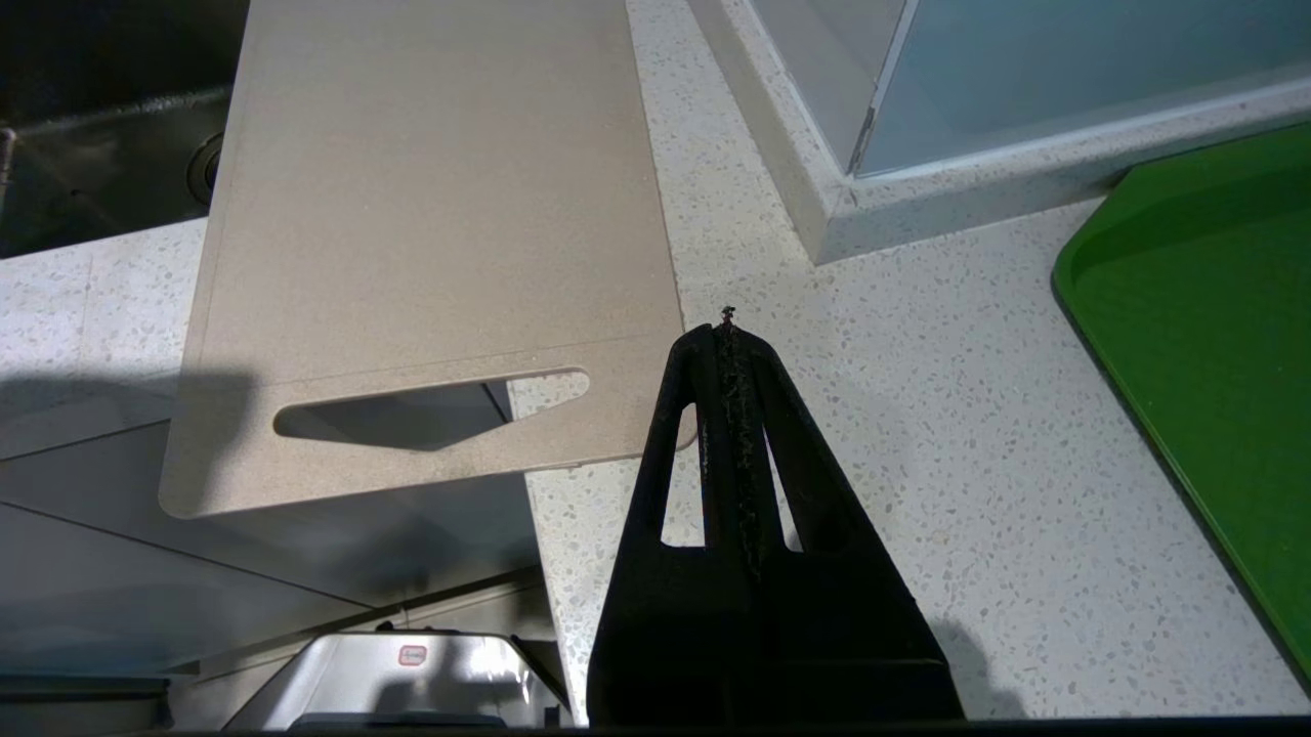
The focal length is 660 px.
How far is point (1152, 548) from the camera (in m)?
0.28
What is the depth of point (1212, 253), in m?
0.35
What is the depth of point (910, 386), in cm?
31.7
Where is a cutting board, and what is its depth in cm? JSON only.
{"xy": [430, 215], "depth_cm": 36.2}
